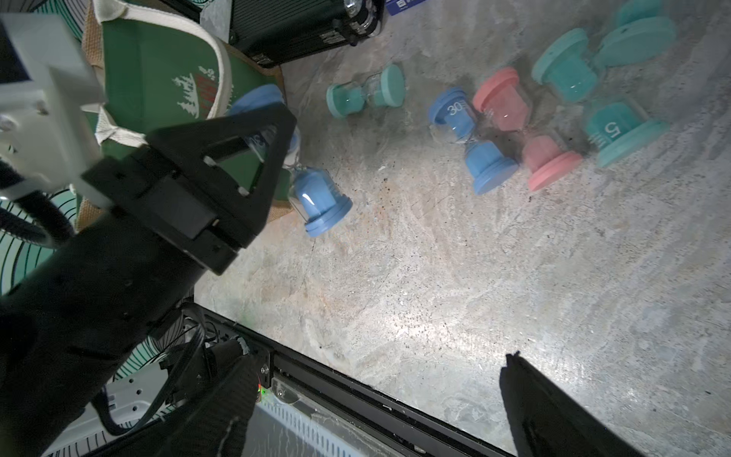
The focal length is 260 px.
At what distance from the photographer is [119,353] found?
0.126 metres

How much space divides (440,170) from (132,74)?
1.164 ft

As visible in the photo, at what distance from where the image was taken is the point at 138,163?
0.367 feet

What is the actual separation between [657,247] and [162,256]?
347mm

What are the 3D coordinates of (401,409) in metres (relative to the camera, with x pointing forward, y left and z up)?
(0.330, -0.038, -0.221)

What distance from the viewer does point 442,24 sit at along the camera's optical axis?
31.0 cm

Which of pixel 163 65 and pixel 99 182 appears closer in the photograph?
pixel 99 182

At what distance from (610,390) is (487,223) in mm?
168

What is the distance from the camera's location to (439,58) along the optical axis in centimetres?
31.1

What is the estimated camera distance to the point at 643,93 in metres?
0.214

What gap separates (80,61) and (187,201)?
87mm

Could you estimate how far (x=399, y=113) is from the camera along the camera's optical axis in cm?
34.0

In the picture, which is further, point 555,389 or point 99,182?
point 99,182

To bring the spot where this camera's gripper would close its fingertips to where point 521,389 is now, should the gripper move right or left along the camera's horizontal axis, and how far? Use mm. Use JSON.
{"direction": "right", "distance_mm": 48}

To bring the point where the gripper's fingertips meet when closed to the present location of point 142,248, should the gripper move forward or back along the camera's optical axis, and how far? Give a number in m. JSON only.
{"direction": "forward", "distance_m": 0.030}

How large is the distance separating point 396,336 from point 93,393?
0.279 meters

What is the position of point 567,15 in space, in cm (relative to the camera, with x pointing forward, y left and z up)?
(24.3, -18.5, 18.6)

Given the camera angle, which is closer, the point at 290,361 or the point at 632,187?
the point at 632,187

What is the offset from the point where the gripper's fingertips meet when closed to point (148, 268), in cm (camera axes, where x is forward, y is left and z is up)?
(3.2, 11.1, 3.1)

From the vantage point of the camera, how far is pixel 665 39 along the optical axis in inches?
7.49

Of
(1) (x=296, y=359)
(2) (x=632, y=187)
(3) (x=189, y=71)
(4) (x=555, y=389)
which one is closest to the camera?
(4) (x=555, y=389)

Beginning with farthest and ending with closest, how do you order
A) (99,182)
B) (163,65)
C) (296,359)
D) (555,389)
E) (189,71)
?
(296,359), (189,71), (163,65), (99,182), (555,389)

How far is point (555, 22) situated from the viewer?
24.8 cm

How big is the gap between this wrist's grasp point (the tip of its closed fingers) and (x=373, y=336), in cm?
28.0

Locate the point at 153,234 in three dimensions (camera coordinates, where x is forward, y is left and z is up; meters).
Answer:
(0.128, 0.109, -0.004)

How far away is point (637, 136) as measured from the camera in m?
0.185

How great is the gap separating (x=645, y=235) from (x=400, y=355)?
271 mm
